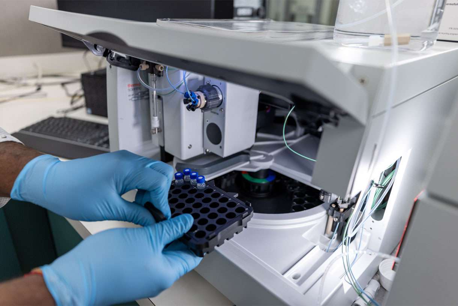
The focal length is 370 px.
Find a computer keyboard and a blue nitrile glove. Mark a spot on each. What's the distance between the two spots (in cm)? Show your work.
Computer keyboard: pixel (66, 137), depth ≈ 75.4 cm
Blue nitrile glove: pixel (96, 186), depth ≈ 43.9 cm
Gap across the image ≈ 18.6 cm
Depth gap = 75.4 − 43.9 = 31.5 cm
Straight-line distance = √(gap across the image² + depth gap²) = √(18.6² + 31.5²) = 36.6 cm
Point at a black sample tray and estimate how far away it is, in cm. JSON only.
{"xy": [208, 215], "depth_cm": 42.9}
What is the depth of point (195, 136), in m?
0.56
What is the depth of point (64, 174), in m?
0.46
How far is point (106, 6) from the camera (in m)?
0.87
